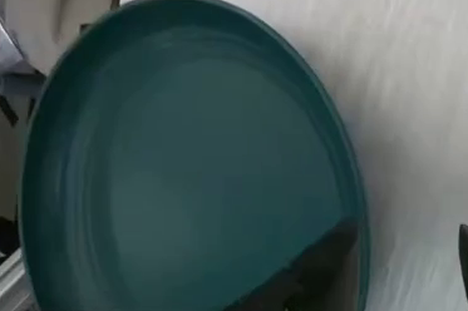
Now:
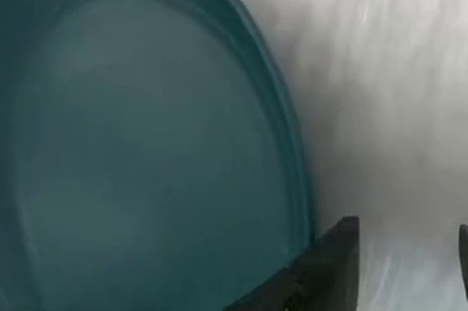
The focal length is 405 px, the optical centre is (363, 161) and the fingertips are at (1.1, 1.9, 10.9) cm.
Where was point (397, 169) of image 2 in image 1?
[424, 182]
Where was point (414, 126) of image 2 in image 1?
[439, 144]
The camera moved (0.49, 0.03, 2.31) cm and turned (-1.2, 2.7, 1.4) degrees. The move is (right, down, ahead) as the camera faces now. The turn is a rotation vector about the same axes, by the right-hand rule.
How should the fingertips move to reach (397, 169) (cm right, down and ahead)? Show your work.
Same point in image 1: (424, 182)
Lens distortion: small
With the camera's turn undone = (424, 182) rotated by (1.2, -2.7, -1.4) degrees = (405, 172)
Shift in x = 405 − 397 = 8 px, too small to triangulate
Depth by eye ≈ 12.2 cm
Right of the camera = (x − centre x) × depth ÷ focal length = (397 − 363) × 12.2 ÷ 405 = 1.0 cm
Down from the camera = (y − centre y) × depth ÷ focal length = (169 − 161) × 12.2 ÷ 405 = 0.2 cm
From the fingertips = (right, down, depth) − fingertips = (1.0, 0.2, 12.2) − (1.1, 1.9, 10.9) = (-0.1, -1.7, 1.3) cm
Would closing now pinch that exact spot? no
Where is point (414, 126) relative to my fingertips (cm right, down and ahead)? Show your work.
Same point in image 1: (439, 144)
Lens distortion: small
With the camera's turn undone = (439, 144) rotated by (1.2, -2.7, -1.4) degrees = (419, 134)
Shift in y = 134 − 126 = 8 px, too small to triangulate
Depth by eye ≈ 11.9 cm
Right of the camera = (x − centre x) × depth ÷ focal length = (414 − 363) × 11.9 ÷ 405 = 1.5 cm
Down from the camera = (y − centre y) × depth ÷ focal length = (126 − 161) × 11.9 ÷ 405 = -1.0 cm
From the fingertips = (right, down, depth) − fingertips = (1.5, -1.0, 11.9) − (1.1, 1.9, 10.9) = (0.4, -2.9, 1.0) cm
Would closing now pinch that exact spot? no
